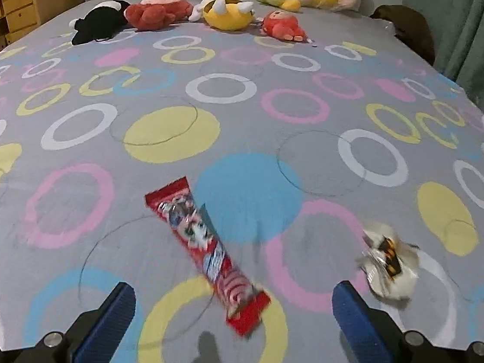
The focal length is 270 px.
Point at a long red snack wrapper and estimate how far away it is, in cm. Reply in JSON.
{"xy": [205, 257], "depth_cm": 17.6}
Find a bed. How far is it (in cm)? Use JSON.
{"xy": [19, 136], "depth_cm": 28.4}
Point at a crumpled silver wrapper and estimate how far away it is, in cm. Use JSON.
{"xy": [389, 261], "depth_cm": 18.6}
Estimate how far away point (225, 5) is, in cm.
50.0
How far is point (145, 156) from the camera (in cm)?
26.5
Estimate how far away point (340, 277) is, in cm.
20.0
